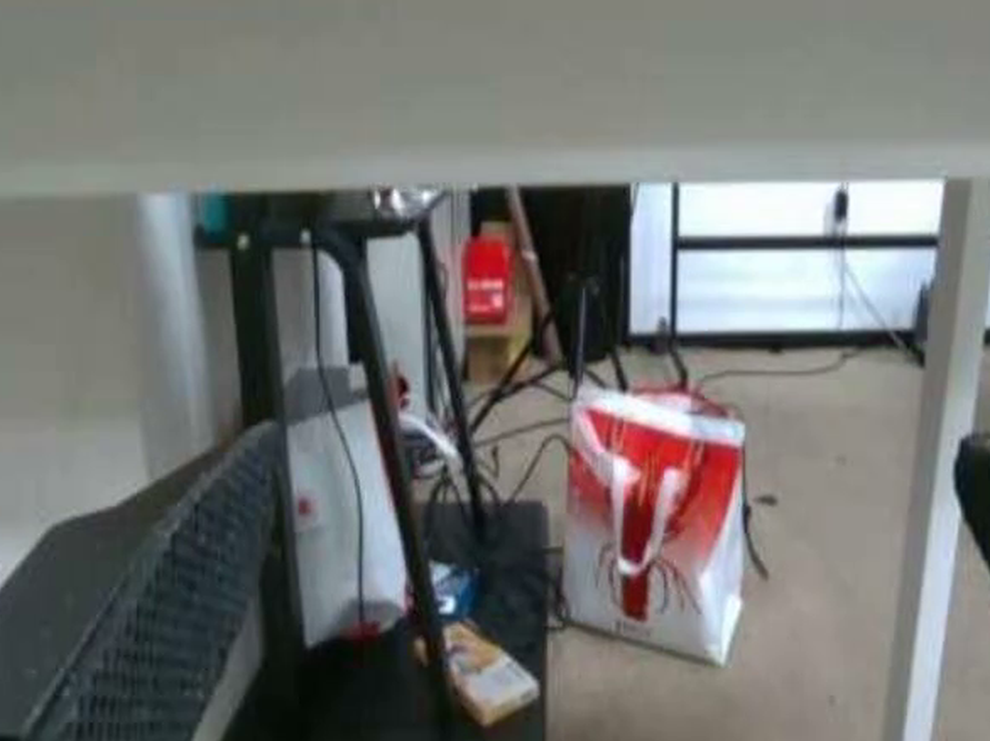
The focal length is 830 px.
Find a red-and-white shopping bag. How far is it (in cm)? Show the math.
Location: (658, 456)
Edge pixels: (566, 520), (741, 529)
Size in pixels = √((741 − 566)² + (529 − 520)²) = 175 px
Real size ≈ 29.0 cm
Depth = focal length × real size ÷ size in pixels = 830 × 29.0 ÷ 175 = 137.5 cm
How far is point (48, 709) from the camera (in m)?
0.07
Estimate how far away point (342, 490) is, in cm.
112.7
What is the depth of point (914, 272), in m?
2.88
